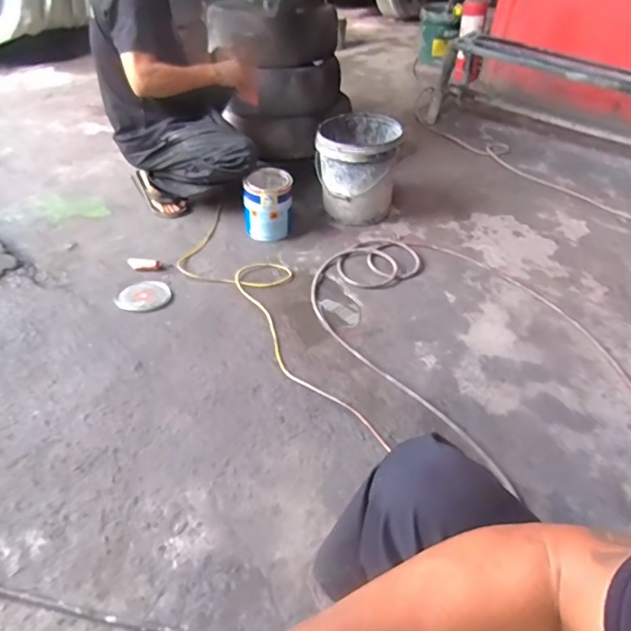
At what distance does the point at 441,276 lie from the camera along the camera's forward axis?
4.990ft

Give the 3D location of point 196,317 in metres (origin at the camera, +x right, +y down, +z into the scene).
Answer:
(-0.337, 0.005, 1.351)

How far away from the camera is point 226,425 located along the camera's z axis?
1077mm

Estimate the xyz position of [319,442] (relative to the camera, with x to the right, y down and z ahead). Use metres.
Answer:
(0.009, 0.287, 1.072)

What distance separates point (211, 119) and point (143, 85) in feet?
0.808

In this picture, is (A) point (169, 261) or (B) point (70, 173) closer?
(A) point (169, 261)

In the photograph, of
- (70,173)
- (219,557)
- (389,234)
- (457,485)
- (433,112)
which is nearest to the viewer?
(457,485)

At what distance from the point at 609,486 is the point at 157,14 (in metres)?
1.789

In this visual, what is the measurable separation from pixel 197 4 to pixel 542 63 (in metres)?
1.711

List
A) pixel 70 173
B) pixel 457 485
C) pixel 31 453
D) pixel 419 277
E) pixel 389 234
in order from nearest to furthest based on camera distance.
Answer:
1. pixel 457 485
2. pixel 31 453
3. pixel 419 277
4. pixel 389 234
5. pixel 70 173

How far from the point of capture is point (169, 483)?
0.968 m

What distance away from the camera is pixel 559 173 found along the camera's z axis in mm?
1990

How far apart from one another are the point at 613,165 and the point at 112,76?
1969 mm

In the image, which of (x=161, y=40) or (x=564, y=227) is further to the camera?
(x=564, y=227)

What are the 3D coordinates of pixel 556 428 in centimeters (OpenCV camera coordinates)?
(56.8, 26.7, 112.2)

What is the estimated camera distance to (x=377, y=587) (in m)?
0.316

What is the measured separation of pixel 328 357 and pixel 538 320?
0.629 meters

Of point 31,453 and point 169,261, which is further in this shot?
point 169,261

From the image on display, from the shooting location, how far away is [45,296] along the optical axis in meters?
1.372

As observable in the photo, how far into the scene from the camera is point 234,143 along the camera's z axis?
1549 millimetres

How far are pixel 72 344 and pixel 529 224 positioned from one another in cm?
154.3

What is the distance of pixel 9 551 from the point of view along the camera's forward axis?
2.741 ft

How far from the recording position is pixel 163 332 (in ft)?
4.197
